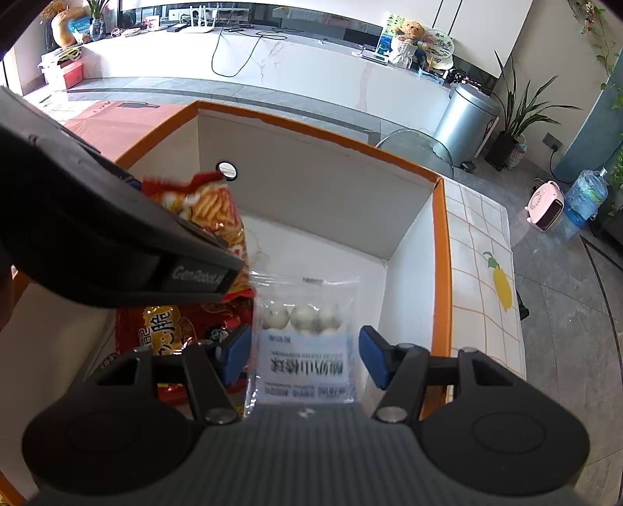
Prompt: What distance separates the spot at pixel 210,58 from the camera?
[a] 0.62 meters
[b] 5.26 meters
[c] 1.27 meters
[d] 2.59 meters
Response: [c] 1.27 meters

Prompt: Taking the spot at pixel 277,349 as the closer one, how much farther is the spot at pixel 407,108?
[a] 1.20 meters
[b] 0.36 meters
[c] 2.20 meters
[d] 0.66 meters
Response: [a] 1.20 meters

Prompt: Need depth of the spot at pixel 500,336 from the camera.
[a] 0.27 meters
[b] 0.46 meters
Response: [a] 0.27 meters

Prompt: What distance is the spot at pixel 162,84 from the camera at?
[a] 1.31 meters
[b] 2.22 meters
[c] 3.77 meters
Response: [a] 1.31 meters

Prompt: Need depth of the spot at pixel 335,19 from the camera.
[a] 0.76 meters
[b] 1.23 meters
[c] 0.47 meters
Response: [b] 1.23 meters

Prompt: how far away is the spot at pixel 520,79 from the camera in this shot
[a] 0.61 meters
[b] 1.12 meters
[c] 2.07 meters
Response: [b] 1.12 meters

